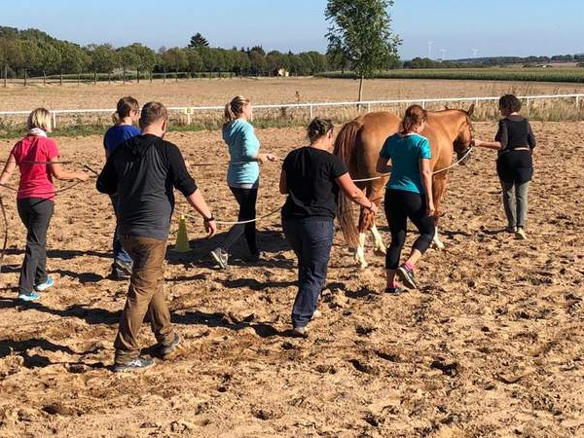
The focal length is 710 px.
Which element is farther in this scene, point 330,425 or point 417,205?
point 417,205

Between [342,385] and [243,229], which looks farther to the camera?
[243,229]

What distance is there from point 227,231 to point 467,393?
5616mm

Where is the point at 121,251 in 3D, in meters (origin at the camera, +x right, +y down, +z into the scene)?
(-1.77, 0.34, 7.39)

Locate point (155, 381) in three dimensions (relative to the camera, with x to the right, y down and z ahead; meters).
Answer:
(-0.95, 1.13, 4.95)

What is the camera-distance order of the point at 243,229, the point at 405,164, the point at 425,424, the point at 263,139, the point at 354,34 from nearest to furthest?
the point at 425,424
the point at 405,164
the point at 243,229
the point at 263,139
the point at 354,34

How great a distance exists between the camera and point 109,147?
6.97 metres

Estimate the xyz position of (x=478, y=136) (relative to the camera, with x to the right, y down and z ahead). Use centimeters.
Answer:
(521, -230, 1960)

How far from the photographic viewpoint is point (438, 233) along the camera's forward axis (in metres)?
9.37

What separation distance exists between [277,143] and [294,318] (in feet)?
44.0

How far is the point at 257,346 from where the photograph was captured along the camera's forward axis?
561 centimetres

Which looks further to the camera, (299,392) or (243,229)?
(243,229)

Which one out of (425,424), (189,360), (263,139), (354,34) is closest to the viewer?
(425,424)

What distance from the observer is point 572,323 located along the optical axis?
5990 millimetres

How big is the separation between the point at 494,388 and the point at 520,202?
185 inches

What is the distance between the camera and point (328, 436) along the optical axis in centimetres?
411

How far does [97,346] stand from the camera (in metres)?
5.60

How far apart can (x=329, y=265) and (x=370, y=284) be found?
2.83 feet

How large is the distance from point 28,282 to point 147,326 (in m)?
1.36

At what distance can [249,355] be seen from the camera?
17.8ft

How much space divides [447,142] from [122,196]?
500cm

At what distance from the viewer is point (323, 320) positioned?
6202mm

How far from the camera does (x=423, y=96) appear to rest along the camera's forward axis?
2155 inches
